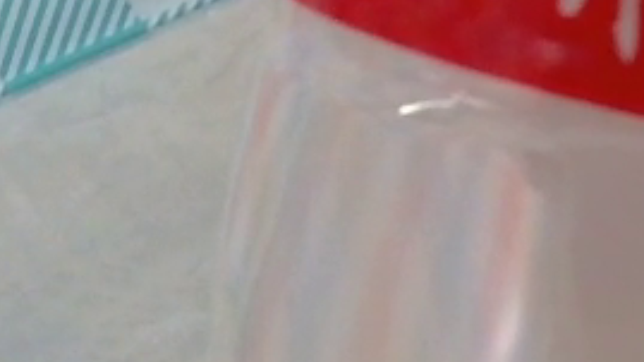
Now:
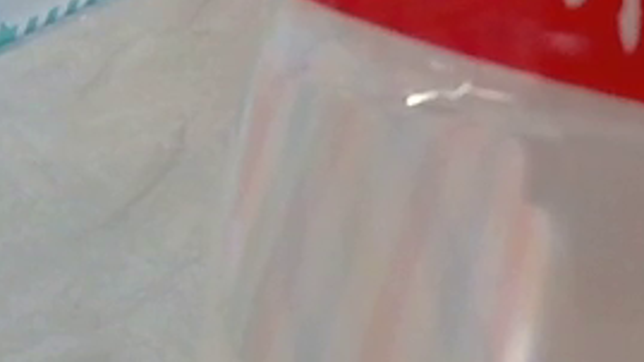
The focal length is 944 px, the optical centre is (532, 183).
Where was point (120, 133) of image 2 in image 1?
[246, 121]
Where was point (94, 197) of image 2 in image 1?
[221, 182]
